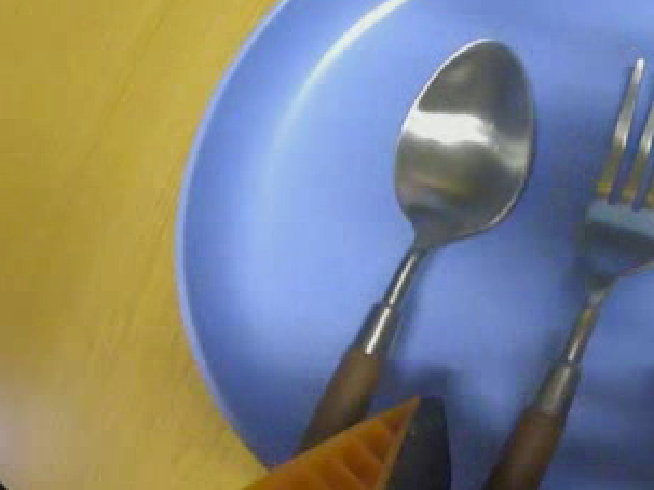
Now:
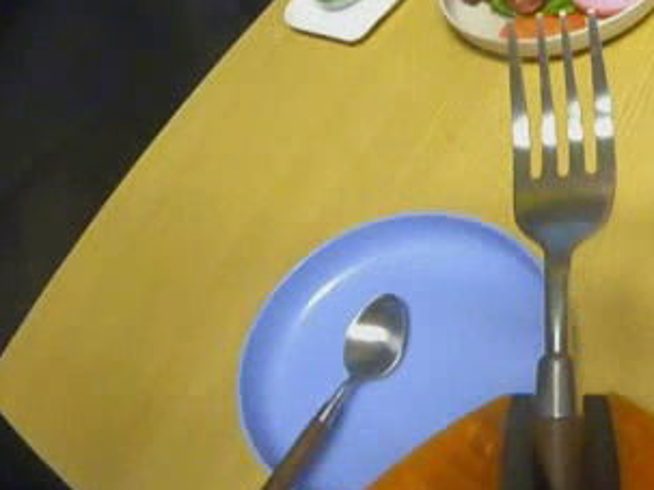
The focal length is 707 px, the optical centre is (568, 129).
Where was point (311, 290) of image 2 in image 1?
[325, 37]
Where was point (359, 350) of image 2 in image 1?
[429, 167]
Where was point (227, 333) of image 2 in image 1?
[161, 143]
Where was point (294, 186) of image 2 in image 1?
out of view
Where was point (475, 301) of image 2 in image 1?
out of view
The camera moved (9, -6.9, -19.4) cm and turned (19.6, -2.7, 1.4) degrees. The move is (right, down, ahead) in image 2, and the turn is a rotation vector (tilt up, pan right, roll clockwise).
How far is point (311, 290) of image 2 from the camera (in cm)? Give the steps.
In image 1: (325, 37)
Lens distortion: too large to triangulate
Depth by eye ≈ 39.8 cm
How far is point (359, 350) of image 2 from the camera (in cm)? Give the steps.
In image 1: (429, 167)
Lens distortion: too large to triangulate
Depth by eye ≈ 36.2 cm
